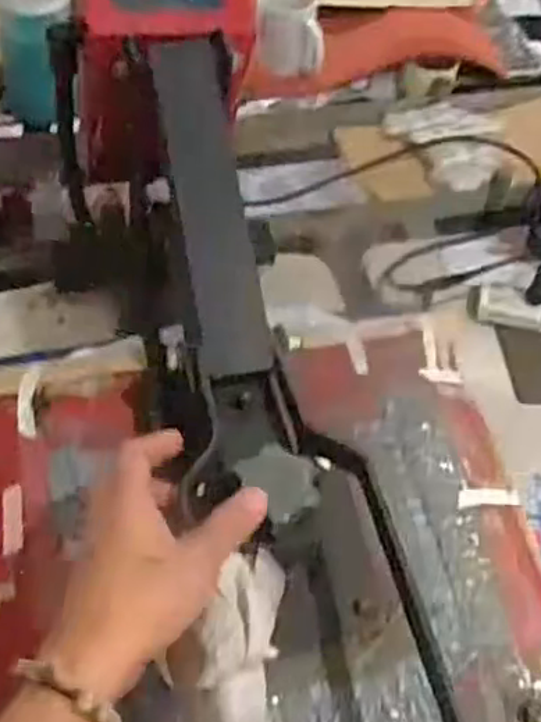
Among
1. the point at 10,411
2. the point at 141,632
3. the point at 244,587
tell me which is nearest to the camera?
the point at 141,632

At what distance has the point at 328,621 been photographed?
542 millimetres

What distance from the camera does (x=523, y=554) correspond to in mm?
593

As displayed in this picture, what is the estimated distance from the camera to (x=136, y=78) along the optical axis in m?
0.628

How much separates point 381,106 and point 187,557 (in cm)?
86.8

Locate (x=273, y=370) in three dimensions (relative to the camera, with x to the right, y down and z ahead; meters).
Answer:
(0.002, 0.007, 0.570)

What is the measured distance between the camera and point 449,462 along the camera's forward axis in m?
0.626

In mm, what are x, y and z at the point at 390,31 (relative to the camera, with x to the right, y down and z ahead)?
(172, -474, 1228)

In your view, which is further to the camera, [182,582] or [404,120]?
[404,120]

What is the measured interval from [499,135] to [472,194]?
98mm

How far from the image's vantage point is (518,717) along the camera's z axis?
20.36 inches

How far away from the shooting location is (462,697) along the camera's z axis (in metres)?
0.526

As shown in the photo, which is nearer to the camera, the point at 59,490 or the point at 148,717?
the point at 148,717

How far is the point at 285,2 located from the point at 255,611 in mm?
913

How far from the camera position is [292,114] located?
3.695ft

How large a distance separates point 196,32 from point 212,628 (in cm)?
42.6

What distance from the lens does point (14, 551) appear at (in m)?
0.559

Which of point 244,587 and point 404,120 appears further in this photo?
point 404,120

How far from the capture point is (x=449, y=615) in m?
0.556

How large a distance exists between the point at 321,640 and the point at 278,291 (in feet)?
1.471

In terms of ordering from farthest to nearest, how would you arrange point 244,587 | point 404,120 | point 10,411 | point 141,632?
point 404,120 → point 10,411 → point 244,587 → point 141,632

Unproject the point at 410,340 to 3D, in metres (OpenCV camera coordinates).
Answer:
(0.112, -0.016, 0.674)

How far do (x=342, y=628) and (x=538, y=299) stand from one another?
1.647 ft
